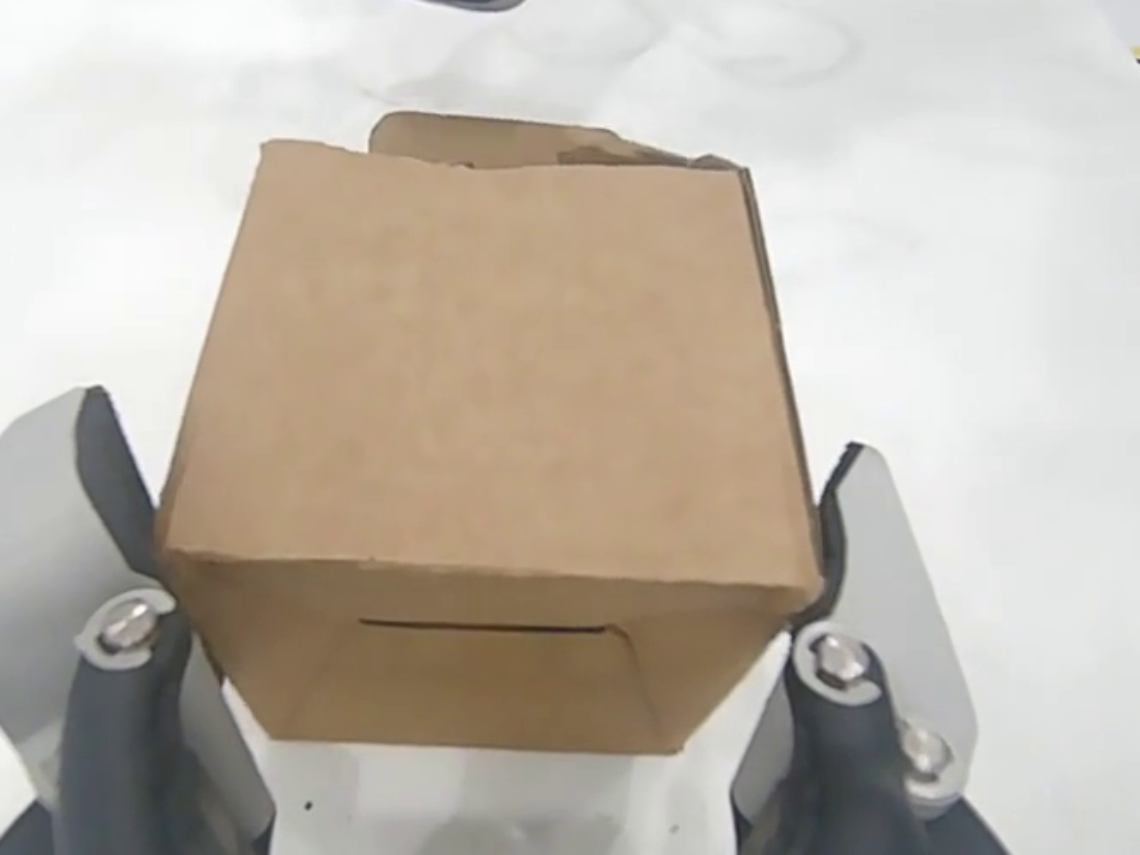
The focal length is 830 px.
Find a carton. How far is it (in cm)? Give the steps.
Pixel: (485, 414)
Endpoints: (182, 419), (805, 448)
Size in pixels = √((805 − 182)² + (448 − 419)²) = 624 px
Physical size ≈ 7.6 cm
Depth = focal length × physical size ÷ size in pixels = 830 × 7.6 ÷ 624 = 10.1 cm
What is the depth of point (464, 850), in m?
0.147
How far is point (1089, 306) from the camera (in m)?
0.241
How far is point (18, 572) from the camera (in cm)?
8.9
